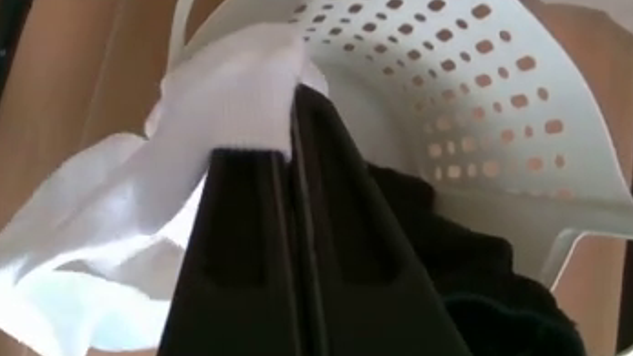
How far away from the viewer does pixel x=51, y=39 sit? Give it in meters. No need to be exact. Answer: 0.75 meters.
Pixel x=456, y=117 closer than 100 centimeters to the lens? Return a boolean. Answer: True
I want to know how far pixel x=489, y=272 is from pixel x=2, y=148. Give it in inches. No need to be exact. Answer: 23 inches.
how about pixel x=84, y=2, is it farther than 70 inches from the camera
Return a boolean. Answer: False
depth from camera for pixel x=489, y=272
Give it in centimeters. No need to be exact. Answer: 50 centimeters.
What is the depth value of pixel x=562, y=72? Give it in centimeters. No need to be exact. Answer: 62 centimeters.
